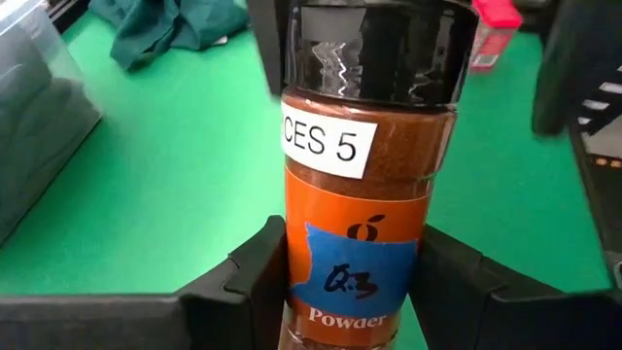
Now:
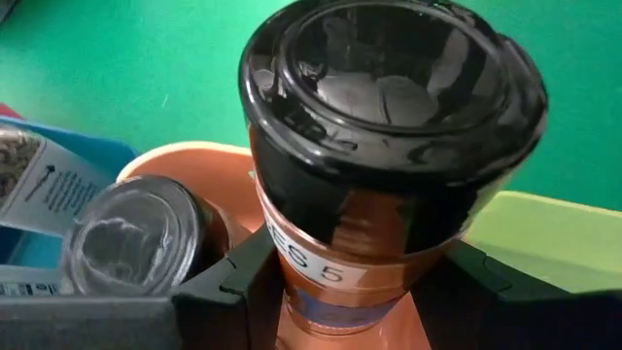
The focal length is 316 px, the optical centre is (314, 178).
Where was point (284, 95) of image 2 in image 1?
out of view
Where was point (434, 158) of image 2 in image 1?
moved
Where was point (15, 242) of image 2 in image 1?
out of view
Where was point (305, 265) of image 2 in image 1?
moved
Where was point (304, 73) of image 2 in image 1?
out of view
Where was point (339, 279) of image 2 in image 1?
moved
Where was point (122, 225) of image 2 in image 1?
out of view
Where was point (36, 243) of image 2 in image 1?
out of view
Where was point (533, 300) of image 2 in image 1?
on the gripper
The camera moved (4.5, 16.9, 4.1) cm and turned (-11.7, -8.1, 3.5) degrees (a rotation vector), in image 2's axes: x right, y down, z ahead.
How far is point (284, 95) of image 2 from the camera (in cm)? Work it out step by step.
Same point in image 1: out of view, so can't triangulate
Depth by eye ≈ 5.0 cm
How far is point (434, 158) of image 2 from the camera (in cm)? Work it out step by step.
Same point in image 1: it moved, so can't triangulate
Depth by eye ≈ 4.4 cm
